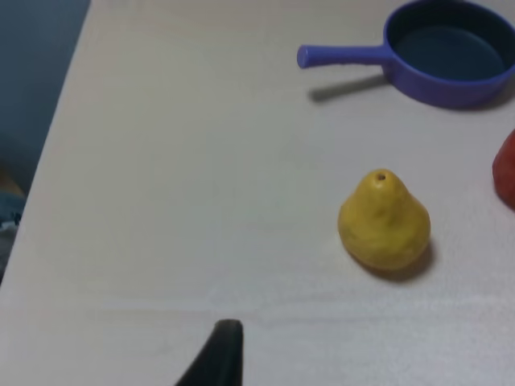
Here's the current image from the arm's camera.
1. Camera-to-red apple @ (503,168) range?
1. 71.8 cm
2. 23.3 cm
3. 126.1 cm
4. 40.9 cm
4
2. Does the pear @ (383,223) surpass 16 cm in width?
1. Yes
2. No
2
